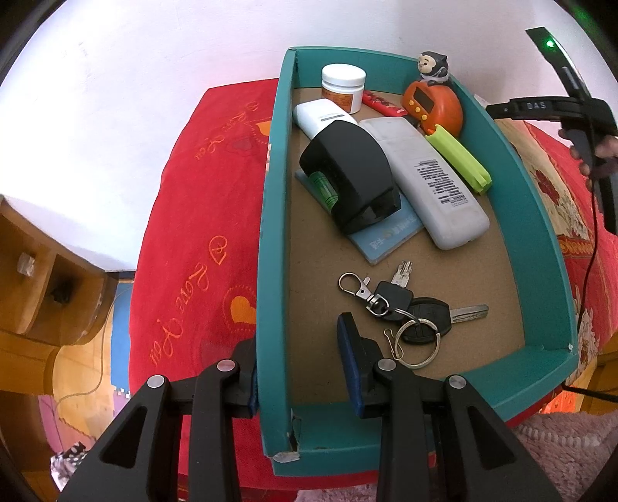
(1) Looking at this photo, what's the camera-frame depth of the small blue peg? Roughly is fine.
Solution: I can't see the small blue peg here.
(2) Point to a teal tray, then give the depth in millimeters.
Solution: [272, 239], 97 mm
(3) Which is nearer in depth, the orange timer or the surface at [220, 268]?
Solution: The surface at [220, 268].
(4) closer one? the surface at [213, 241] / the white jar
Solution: The surface at [213, 241].
